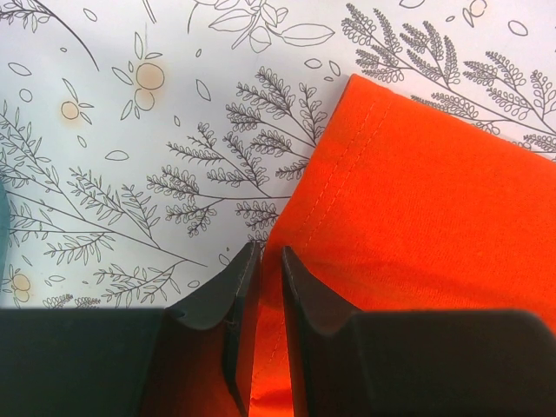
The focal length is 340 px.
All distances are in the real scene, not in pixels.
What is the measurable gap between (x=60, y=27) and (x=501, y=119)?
187mm

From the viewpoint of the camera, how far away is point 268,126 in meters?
0.144

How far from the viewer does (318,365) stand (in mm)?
53

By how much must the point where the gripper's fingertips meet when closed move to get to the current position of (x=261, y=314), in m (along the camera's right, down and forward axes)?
(-0.003, 0.029, 0.007)

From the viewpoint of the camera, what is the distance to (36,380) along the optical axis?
30 millimetres

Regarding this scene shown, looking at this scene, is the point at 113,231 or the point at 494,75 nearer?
the point at 494,75

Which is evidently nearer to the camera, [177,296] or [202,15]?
[202,15]

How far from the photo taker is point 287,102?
0.140 m

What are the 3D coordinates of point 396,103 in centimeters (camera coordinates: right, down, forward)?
(4.8, -4.2, 13.1)

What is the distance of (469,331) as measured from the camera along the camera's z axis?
1.27 inches

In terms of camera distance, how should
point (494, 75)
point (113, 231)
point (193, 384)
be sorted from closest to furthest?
point (193, 384), point (494, 75), point (113, 231)

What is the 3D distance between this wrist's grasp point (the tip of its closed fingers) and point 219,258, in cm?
2.6

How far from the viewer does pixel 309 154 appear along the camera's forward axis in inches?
5.67

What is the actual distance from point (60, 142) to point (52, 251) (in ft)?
0.184

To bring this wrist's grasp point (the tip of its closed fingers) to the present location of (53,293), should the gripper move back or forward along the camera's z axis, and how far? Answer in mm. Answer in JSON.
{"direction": "forward", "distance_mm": 30}

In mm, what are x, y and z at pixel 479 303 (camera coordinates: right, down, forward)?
(91, 40, 148)

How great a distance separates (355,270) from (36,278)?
16.4cm

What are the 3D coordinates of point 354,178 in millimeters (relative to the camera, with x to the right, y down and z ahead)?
(34, -14, 139)

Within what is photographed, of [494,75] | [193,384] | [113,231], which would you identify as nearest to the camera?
[193,384]

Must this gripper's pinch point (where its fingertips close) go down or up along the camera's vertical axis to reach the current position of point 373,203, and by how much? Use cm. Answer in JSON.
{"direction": "up", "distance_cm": 2.1}

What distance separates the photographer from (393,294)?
5.95 inches

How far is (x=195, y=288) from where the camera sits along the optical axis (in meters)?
0.167

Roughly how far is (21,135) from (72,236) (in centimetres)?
5.3

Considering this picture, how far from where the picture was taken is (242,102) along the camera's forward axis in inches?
5.62

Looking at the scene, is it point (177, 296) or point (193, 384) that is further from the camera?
point (177, 296)

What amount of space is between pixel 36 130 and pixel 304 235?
0.134 metres

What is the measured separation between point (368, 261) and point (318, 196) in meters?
0.036
